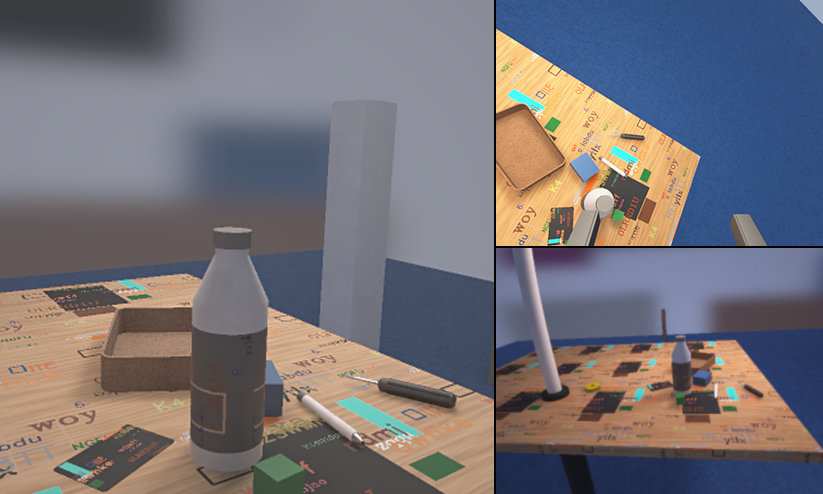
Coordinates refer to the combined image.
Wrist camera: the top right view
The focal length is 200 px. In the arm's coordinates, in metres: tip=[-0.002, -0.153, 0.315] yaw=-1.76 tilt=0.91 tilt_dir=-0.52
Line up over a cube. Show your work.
Cube: pixel (617, 215)
Spot straight below the gripper: (598, 205)
Gap right in the image ≈ 0.076 m
Gap up in the image ≈ -0.028 m
Image right, in the arm's axes = (cos(yaw), sin(yaw)) = (cos(-1.76), sin(-1.76)) = (-0.188, -0.982)
Image up, in the arm's axes = (-sin(yaw), cos(yaw)) = (0.982, -0.188)
Move = gap right × image right + gap up × image up = 0.076 × (-0.188, -0.982) + (-0.028) × (0.982, -0.188) = (-0.042, -0.069) m
New position = tip + move = (-0.002, -0.153) + (-0.042, -0.069) = (-0.044, -0.222) m
Distance to move = √((-0.042)² + (-0.069)²) = 0.081 m
Lined up before moving (within 0.02 m)? 0.081 ≥ 0.02, so no
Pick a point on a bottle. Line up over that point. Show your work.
Bottle: pixel (600, 203)
Spot straight below the gripper: (598, 205)
Gap right in the image ≈ 0.003 m
Gap up in the image ≈ 0.004 m
Image right, in the arm's axes = (cos(yaw), sin(yaw)) = (cos(-1.76), sin(-1.76)) = (-0.188, -0.982)
Image up, in the arm's axes = (-sin(yaw), cos(yaw)) = (0.982, -0.188)
Move = gap right × image right + gap up × image up = 0.003 × (-0.188, -0.982) + 0.004 × (0.982, -0.188) = (0.003, -0.004) m
New position = tip + move = (-0.002, -0.153) + (0.003, -0.004) = (0.001, -0.157) m
Distance to move = √(0.003² + (-0.004)²) = 0.005 m
Lined up before moving (within 0.02 m)? 0.005 < 0.02, so yes
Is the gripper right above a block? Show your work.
Block: pixel (584, 166)
Spot straight below the gripper: (598, 205)
Gap right in the image ≈ -0.022 m
Gap up in the image ≈ 0.090 m
Image right, in the arm's axes = (cos(yaw), sin(yaw)) = (cos(-1.76), sin(-1.76)) = (-0.188, -0.982)
Image up, in the arm's axes = (-sin(yaw), cos(yaw)) = (0.982, -0.188)
Move = gap right × image right + gap up × image up = -0.022 × (-0.188, -0.982) + 0.090 × (0.982, -0.188) = (0.093, 0.005) m
New position = tip + move = (-0.002, -0.153) + (0.093, 0.005) = (0.091, -0.148) m
Distance to move = √(0.093² + 0.005²) = 0.093 m
Lined up (within 0.02 m)? 0.093 ≥ 0.02, so no
